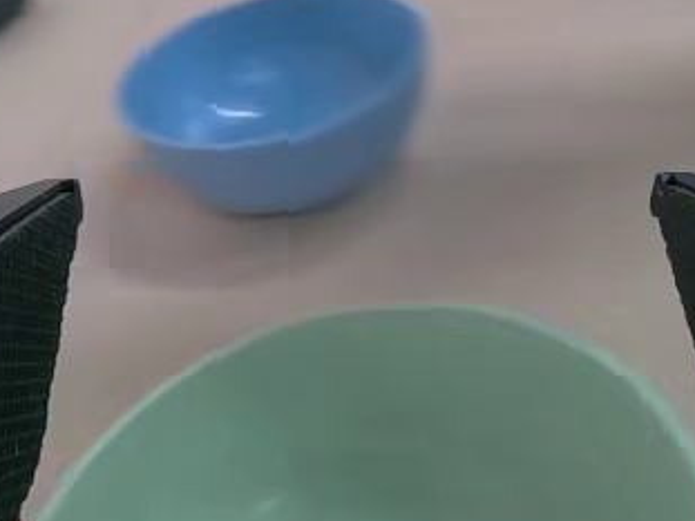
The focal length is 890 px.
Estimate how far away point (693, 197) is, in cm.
9.5
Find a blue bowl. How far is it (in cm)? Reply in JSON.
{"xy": [271, 103], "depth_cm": 42.7}
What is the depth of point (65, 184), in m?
0.100
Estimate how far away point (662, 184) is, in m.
0.104
